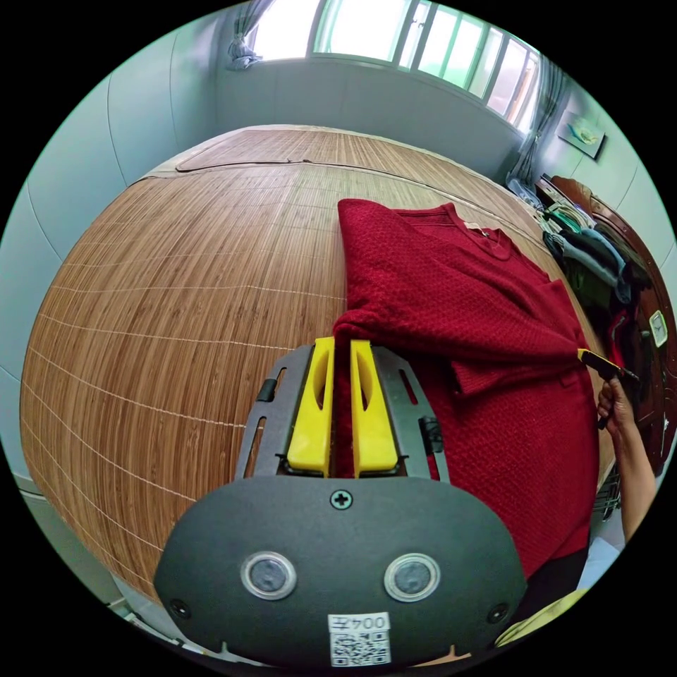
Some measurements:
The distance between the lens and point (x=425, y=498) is 44 millimeters.
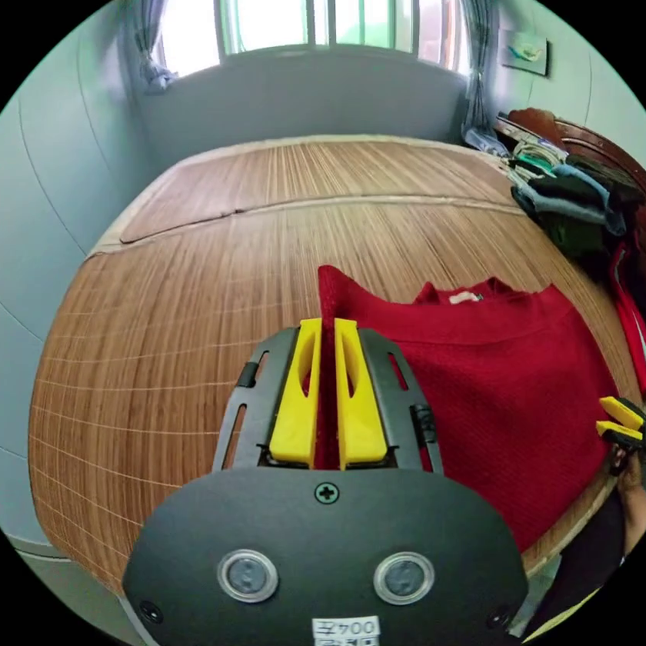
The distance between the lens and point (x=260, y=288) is 331 millimeters.
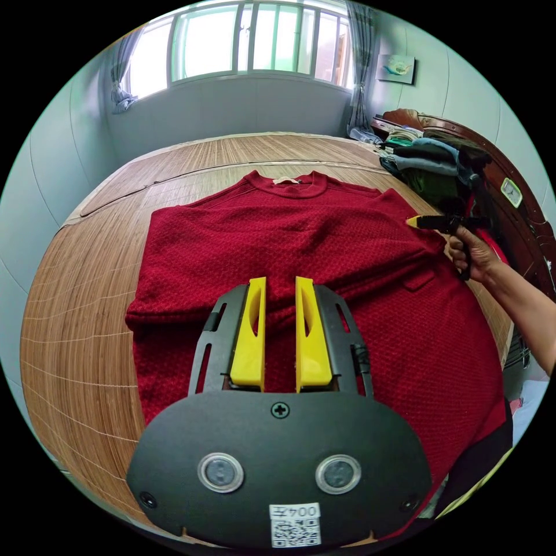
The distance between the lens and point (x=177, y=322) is 148 millimeters.
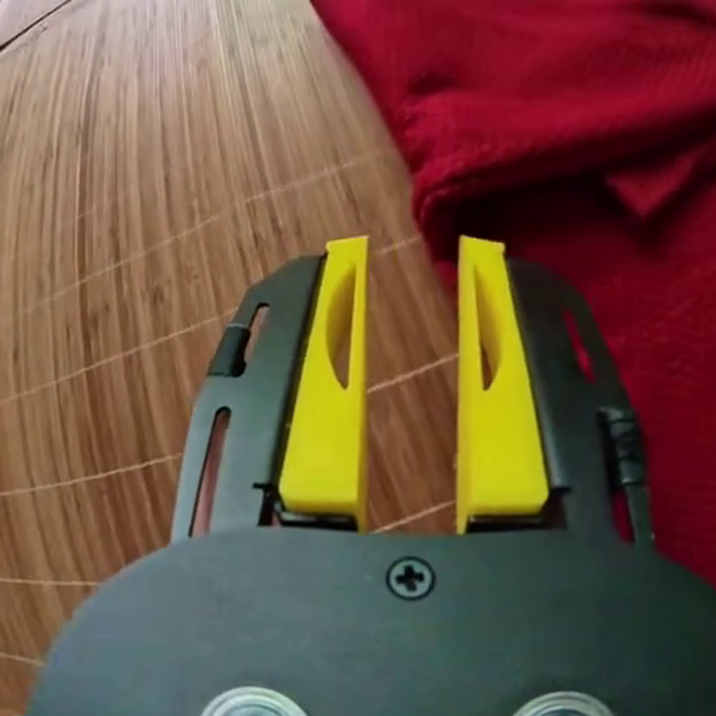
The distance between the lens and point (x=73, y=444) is 249 millimeters.
